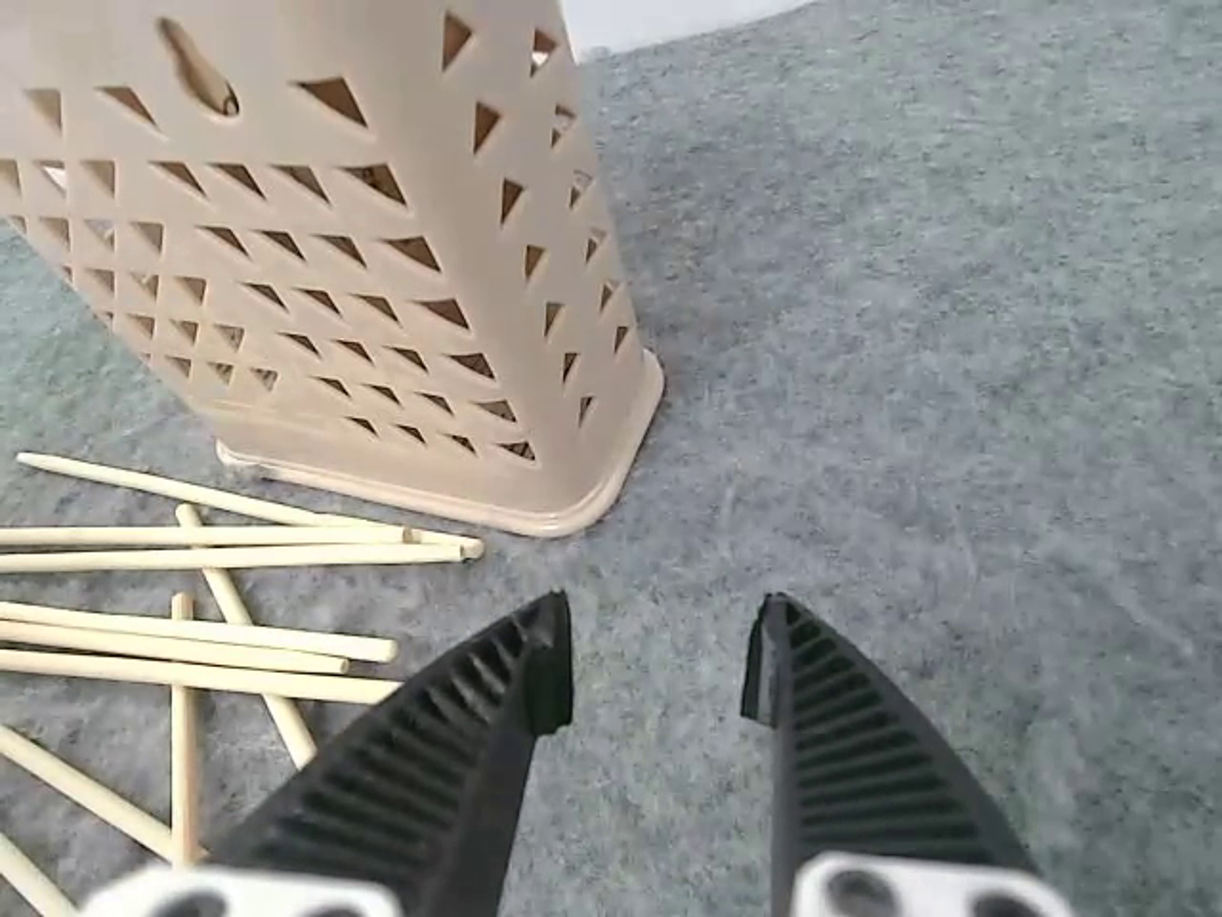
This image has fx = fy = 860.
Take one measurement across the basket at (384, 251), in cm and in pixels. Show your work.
Actual size ≈ 14.1 cm
Edges: (56, 268), (621, 268)
Apparent size = 621 - 56 = 565 px
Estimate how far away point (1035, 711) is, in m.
0.18
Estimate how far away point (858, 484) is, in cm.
22.0
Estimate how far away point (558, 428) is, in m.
0.21
